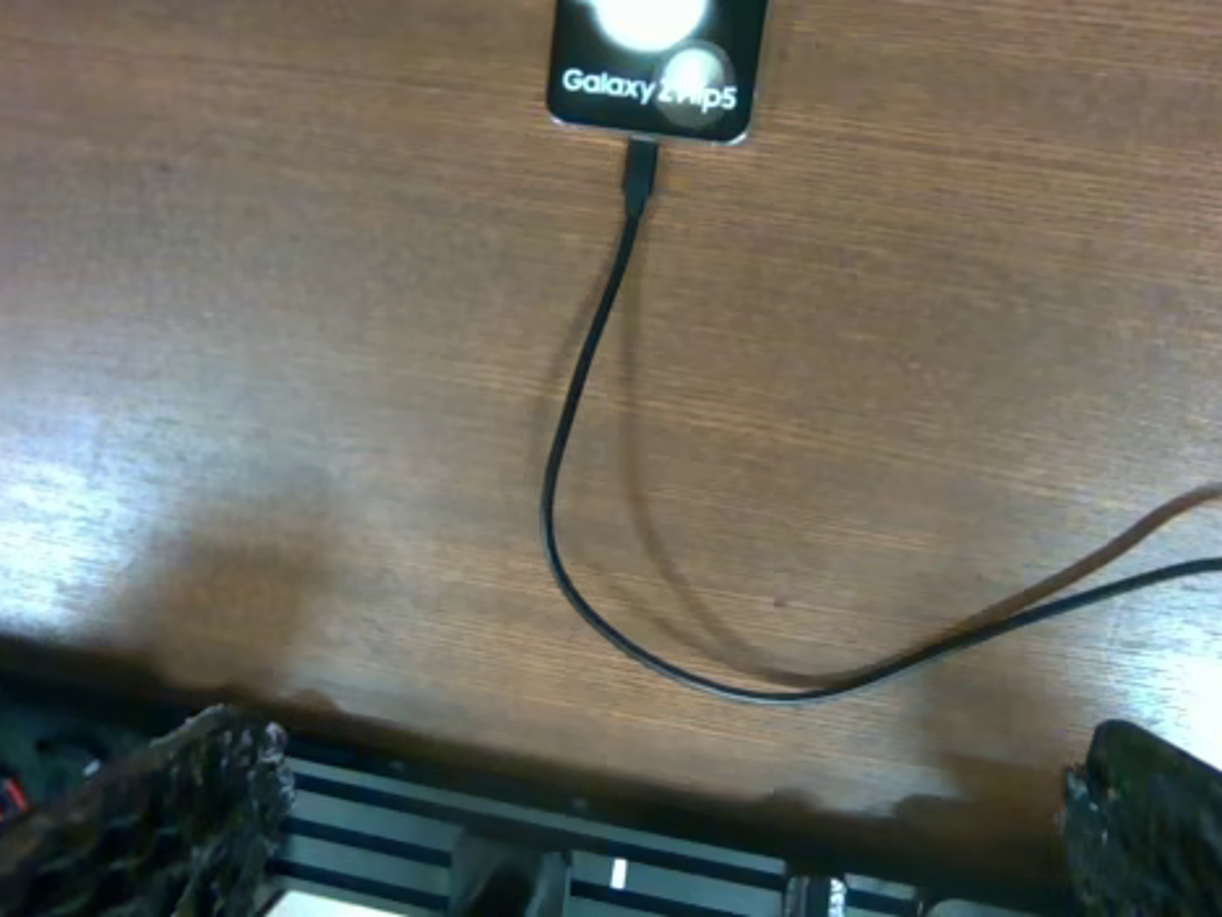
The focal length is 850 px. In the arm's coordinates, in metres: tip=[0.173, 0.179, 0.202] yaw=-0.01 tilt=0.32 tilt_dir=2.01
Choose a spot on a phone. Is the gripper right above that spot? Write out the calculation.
Phone: pixel (652, 35)
Spot straight below the gripper: (771, 458)
Offset right in the image ≈ -0.041 m
Offset up in the image ≈ 0.145 m
Image right, in the arm's axes = (cos(yaw), sin(yaw)) = (cos(-0.01), sin(-0.01)) = (1.000, -0.010)
Image up, in the arm's axes = (-sin(yaw), cos(yaw)) = (0.010, 1.000)
Move = offset right × image right + offset up × image up = -0.041 × (1.000, -0.010) + 0.145 × (0.010, 1.000) = (-0.040, 0.145) m
Target = tip + move = (0.173, 0.179) + (-0.040, 0.145) = (0.133, 0.324) m
Distance to move = √((-0.040)² + 0.145²) = 0.150 m
Lined up (within 0.02 m)? 0.150 ≥ 0.02, so no
